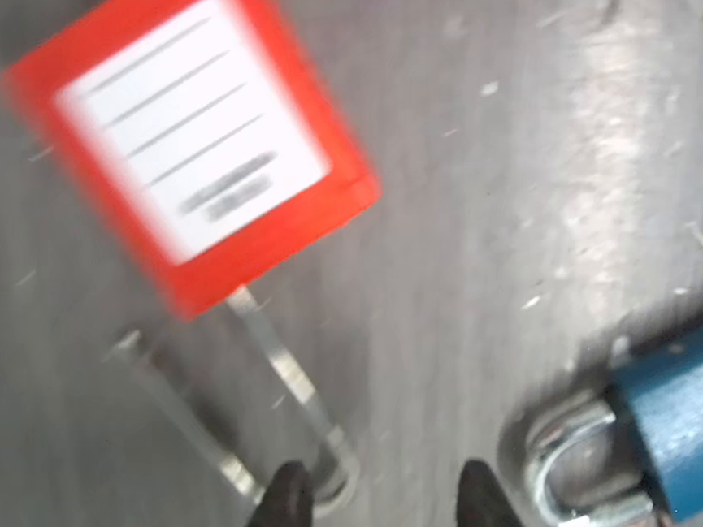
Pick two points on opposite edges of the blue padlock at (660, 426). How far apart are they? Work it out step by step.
Real span ≈ 3.6 cm
Edge pixels: (629, 364), (702, 510)
Apparent span = √((702 - 629)² + (510 - 364)²) = 163 px
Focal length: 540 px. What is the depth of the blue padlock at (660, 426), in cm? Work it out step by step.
Depth = focal length × real span / apparent span = 540 × 3.6 / 163 = 11.9 cm
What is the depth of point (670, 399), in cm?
11.5
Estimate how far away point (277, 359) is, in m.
0.12
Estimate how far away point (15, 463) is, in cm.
11.7
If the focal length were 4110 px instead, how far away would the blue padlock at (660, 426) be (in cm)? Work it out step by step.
Depth = focal length × real span / apparent span = 4110 × 3.6 / 163 = 90.8 cm
